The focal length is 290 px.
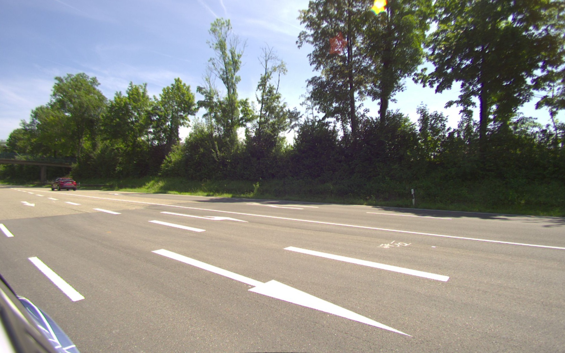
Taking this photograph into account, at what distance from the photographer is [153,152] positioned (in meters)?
40.6

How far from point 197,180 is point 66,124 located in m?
39.9

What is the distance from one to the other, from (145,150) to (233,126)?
1985cm

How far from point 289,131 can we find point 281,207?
12637mm

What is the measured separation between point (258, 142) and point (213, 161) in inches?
268

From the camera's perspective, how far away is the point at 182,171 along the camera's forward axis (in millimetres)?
35980

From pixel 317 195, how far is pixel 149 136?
2836 centimetres

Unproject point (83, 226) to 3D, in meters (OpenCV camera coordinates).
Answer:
(-6.04, 1.55, 9.11)

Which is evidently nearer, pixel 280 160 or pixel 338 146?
pixel 338 146

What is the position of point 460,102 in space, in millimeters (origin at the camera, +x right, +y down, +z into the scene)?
(10972, -4270, 17617)

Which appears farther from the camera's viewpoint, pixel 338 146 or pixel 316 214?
pixel 338 146

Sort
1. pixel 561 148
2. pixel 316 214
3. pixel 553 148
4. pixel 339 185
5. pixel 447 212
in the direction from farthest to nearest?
pixel 339 185 > pixel 553 148 > pixel 561 148 > pixel 447 212 > pixel 316 214

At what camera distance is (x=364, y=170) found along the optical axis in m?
20.8

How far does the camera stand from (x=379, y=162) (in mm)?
20043

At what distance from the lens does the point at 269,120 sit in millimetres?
24991

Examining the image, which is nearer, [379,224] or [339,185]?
[379,224]

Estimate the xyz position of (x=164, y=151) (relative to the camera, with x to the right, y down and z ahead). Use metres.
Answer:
(-16.11, -3.36, 41.46)

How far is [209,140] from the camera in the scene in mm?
35825

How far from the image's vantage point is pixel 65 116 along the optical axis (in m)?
64.3

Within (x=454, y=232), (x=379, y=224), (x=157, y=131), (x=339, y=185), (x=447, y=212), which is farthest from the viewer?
(x=157, y=131)

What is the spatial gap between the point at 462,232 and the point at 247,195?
1986cm

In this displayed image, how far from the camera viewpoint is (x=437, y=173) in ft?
60.1

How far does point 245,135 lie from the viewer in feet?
103
